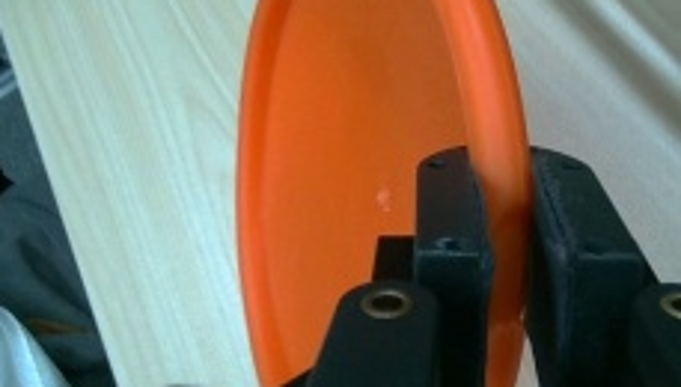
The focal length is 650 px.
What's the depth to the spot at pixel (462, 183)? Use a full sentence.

Relative to the camera, the spot at pixel (462, 183) sits at a depth of 8.9 cm.

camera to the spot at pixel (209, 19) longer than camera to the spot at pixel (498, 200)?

Yes.

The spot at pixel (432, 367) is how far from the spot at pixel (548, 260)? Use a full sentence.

The distance of the spot at pixel (548, 260) from the spot at pixel (432, 367) is about 2.5 cm.

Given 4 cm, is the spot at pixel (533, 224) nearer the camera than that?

No.

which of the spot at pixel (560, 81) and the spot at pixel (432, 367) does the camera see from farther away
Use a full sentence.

Seen from the camera, of the spot at pixel (560, 81) and the spot at pixel (432, 367) the further one is the spot at pixel (560, 81).

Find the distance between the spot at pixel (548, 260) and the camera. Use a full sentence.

From the lens, the spot at pixel (548, 260) is about 7.8 cm away.

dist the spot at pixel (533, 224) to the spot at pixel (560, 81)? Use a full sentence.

The spot at pixel (533, 224) and the spot at pixel (560, 81) sit about 14.0 cm from each other.

